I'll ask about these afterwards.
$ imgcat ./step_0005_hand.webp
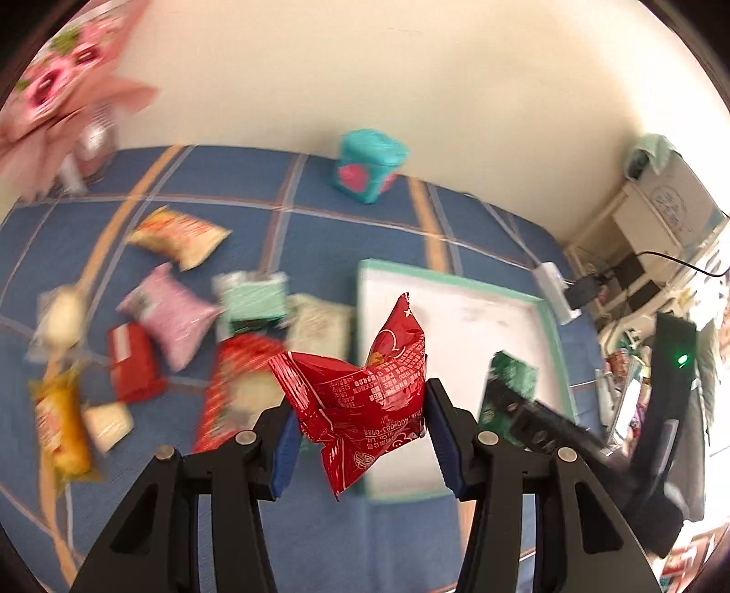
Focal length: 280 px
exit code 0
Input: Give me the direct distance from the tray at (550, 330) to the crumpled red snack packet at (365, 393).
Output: 37.4 cm
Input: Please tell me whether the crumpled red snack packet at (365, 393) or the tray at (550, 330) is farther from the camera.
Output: the tray
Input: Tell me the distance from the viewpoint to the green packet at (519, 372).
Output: 19.3 cm
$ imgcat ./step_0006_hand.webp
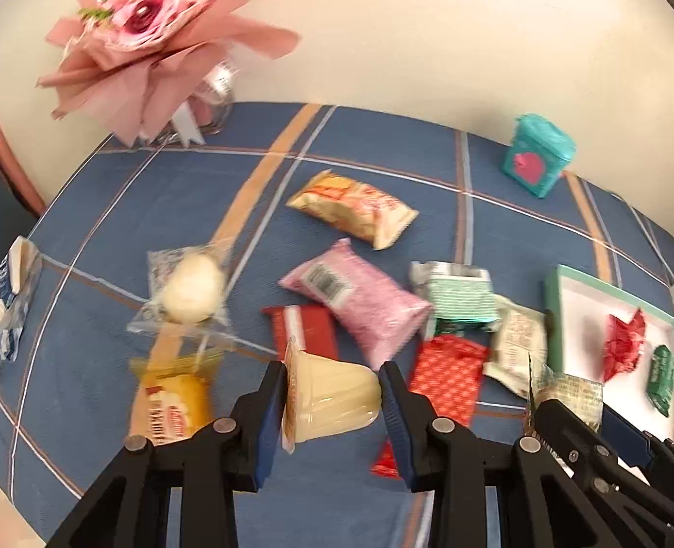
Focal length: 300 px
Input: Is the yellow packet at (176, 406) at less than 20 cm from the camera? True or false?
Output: true
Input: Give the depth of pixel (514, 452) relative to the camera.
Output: 6.0 cm
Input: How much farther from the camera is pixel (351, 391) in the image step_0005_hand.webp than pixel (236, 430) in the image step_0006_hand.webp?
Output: 2.3 cm
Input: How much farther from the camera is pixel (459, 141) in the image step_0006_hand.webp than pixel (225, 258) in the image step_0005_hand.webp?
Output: 10.5 cm
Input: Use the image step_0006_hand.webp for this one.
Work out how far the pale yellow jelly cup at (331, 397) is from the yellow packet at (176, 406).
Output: 11.5 cm
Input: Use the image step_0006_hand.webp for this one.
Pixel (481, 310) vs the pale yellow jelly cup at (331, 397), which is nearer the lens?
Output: the pale yellow jelly cup at (331, 397)
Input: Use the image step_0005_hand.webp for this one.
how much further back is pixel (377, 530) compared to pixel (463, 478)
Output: 12.1 cm
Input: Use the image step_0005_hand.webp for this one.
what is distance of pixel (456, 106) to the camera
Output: 34.3 cm
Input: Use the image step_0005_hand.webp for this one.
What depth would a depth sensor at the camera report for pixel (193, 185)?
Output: 30.0 cm
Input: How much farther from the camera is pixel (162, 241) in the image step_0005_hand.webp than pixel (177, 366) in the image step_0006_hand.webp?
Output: 4.3 cm
